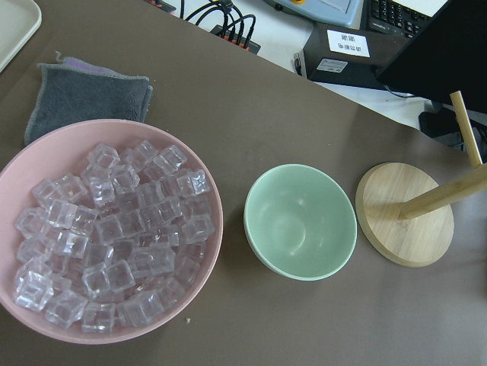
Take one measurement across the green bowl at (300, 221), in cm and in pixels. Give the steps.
Physical size ≈ 13.1 cm
Edges: (300, 165), (300, 279)
Apparent size = 279 − 165 = 114 px
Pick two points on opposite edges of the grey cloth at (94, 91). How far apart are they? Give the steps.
Physical size ≈ 13.4 cm
Edges: (37, 103), (148, 81)
Apparent size = √((148 − 37)² + (103 − 81)²) = 113 px
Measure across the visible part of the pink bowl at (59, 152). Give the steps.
Physical size ≈ 19.7 cm
Edges: (111, 120), (111, 342)
Apparent size = 342 − 120 = 222 px
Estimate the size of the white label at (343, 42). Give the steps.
Physical size ≈ 7.7 cm
Edges: (328, 40), (367, 47)
Apparent size = √((367 − 328)² + (47 − 40)²) = 40 px
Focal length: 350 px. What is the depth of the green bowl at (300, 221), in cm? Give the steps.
Depth = focal length × physical size ÷ apparent size = 350 × 13.1 ÷ 114 = 40.2 cm
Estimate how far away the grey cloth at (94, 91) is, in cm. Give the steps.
Depth = focal length × physical size ÷ apparent size = 350 × 13.4 ÷ 113 = 41.5 cm
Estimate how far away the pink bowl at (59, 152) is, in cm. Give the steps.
Depth = focal length × physical size ÷ apparent size = 350 × 19.7 ÷ 222 = 31.1 cm
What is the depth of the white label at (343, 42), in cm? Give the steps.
Depth = focal length × physical size ÷ apparent size = 350 × 7.7 ÷ 40 = 67.4 cm
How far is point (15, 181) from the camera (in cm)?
31.2
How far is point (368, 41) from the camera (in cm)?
66.7
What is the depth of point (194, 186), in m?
0.343
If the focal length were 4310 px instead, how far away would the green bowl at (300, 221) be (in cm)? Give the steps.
Depth = focal length × physical size ÷ apparent size = 4310 × 13.1 ÷ 114 = 495.3 cm
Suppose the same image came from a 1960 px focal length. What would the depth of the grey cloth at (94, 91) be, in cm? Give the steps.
Depth = focal length × physical size ÷ apparent size = 1960 × 13.4 ÷ 113 = 232.4 cm
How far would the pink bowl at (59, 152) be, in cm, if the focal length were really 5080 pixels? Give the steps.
Depth = focal length × physical size ÷ apparent size = 5080 × 19.7 ÷ 222 = 450.8 cm
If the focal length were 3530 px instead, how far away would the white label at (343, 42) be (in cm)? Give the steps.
Depth = focal length × physical size ÷ apparent size = 3530 × 7.7 ÷ 40 = 679.5 cm
